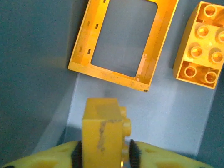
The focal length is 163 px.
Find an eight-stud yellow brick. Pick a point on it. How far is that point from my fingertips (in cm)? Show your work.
Where the fingertips would meet: at (106, 149), depth ≈ 9.3 cm
Eight-stud yellow brick: at (206, 45), depth ≈ 12.8 cm
Ahead = object depth - fingertip depth = 12.8 - 9.3 = 3.5 cm
Right of the fingertips ≈ 8.0 cm
Down from the fingertips ≈ -7.0 cm
Distance = √(ahead² + right² + down²) = √(3.5² + 8.0² + (-7.0)²) = 11.2 cm
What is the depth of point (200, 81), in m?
0.13
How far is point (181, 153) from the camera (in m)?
0.15
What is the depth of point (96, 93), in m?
0.16
